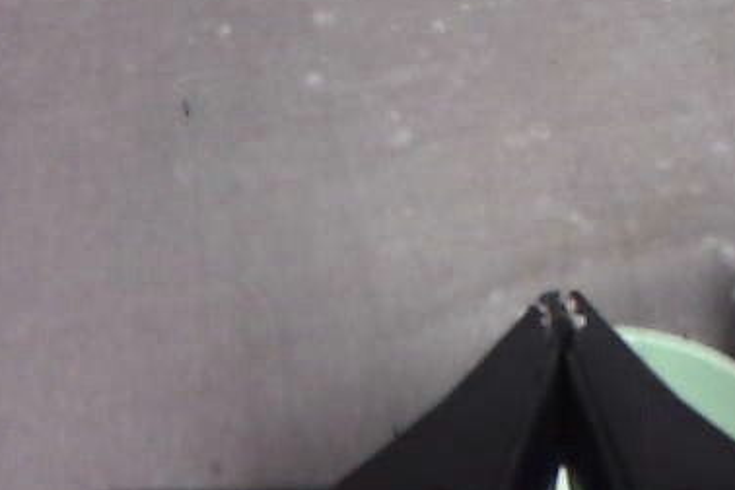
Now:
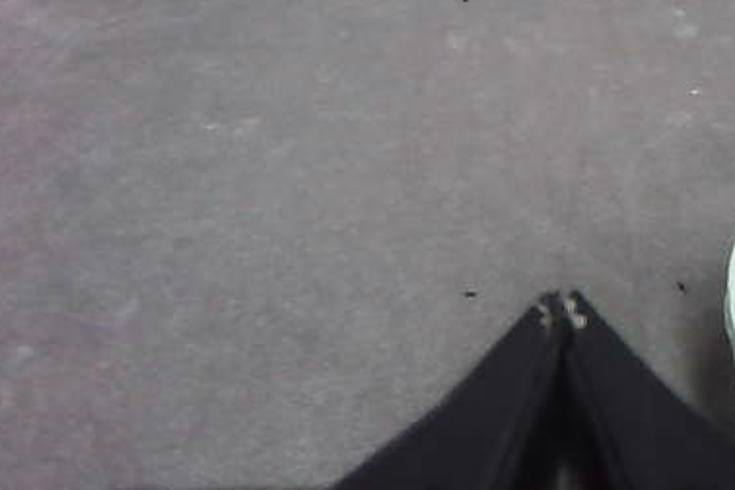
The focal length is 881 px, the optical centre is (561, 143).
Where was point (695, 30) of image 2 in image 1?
[408, 136]
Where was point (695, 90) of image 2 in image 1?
[407, 210]
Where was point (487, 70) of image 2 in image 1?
[216, 206]
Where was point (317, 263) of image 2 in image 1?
[74, 460]
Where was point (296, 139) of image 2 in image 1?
[33, 315]
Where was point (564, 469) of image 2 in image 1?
on the gripper
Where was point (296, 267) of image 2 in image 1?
[54, 467]
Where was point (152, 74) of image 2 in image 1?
out of view
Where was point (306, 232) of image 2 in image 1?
[58, 426]
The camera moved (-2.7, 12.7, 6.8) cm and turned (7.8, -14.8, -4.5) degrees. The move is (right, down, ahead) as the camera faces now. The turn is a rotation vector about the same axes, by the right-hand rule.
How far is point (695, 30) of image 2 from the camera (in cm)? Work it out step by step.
In image 1: (408, 136)
Lens distortion: small
Corrected for the turn = (408, 136) rotated by (-7.8, 14.8, 4.5) degrees = (633, 253)
Parallax in y = 253 - 30 = 223 px
Pixels from centre = 253 - 143 = 110 px
Depth = (focal length * move down - pixels from centre * move ahead) / parallax = (881 * 12.7 - 110 * 6.8) / 223 = (11188.7 - 748) / 223 = 10440.7 / 223 = 46.8 cm
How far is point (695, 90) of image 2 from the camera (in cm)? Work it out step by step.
In image 1: (407, 210)
Lens distortion: small
Corrected for the turn = (407, 210) rotated by (-7.8, 14.8, 4.5) degrees = (626, 328)
Parallax in y = 328 - 90 = 238 px
Pixels from centre = 328 - 143 = 185 px
Depth = (focal length * move down - pixels from centre * move ahead) / parallax = (881 * 12.7 - 185 * 6.8) / 238 = (11188.7 - 1258) / 238 = 9930.7 / 238 = 41.7 cm
